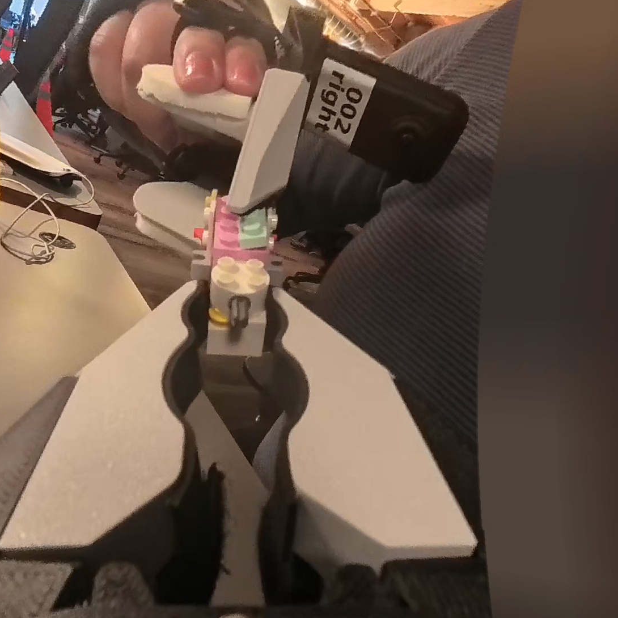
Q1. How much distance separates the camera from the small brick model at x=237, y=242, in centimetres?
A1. Approximately 13.0 centimetres.

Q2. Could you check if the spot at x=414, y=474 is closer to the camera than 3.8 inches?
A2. Yes.

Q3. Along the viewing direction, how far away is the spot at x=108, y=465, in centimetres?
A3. Approximately 7.0 centimetres.

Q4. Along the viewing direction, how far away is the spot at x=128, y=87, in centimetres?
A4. Approximately 19.3 centimetres.

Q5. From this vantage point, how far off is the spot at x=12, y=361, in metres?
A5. Approximately 0.239 metres.

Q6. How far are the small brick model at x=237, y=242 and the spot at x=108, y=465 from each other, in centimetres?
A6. Approximately 7.6 centimetres.

